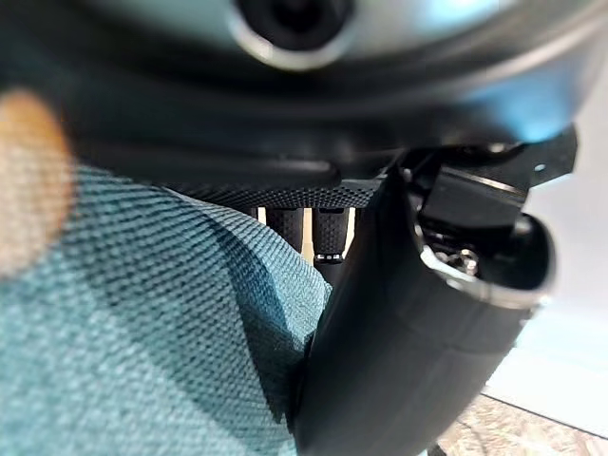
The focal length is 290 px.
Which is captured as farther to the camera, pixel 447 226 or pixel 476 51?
pixel 447 226

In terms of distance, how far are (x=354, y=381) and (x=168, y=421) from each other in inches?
1.75

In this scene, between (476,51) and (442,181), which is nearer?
(476,51)

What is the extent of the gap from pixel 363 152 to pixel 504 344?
5.2cm

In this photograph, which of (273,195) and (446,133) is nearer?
(446,133)

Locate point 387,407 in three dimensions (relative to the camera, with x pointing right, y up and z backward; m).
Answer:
(0.018, -0.043, -0.074)

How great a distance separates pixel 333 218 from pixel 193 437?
0.090 m

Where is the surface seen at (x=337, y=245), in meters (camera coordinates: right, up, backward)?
(0.010, -0.003, -0.138)

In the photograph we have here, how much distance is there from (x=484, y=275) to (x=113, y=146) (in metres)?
0.084

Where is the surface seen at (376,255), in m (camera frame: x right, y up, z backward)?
(0.014, -0.004, -0.068)

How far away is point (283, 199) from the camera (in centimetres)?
9.3

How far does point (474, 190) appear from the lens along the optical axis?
0.066m

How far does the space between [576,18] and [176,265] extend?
8.5cm

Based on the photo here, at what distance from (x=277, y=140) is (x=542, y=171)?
0.062m

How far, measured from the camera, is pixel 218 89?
51mm

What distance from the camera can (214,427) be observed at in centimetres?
7.1

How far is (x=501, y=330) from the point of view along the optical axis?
6.0 cm

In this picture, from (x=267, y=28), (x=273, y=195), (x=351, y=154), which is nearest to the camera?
(x=267, y=28)

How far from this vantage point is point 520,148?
6.5 cm

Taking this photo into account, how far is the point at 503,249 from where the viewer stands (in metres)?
0.065

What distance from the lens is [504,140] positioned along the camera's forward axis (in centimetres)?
6.1

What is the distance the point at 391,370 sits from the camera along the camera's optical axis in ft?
0.230

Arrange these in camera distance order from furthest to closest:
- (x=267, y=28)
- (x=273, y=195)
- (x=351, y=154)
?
(x=273, y=195) → (x=351, y=154) → (x=267, y=28)
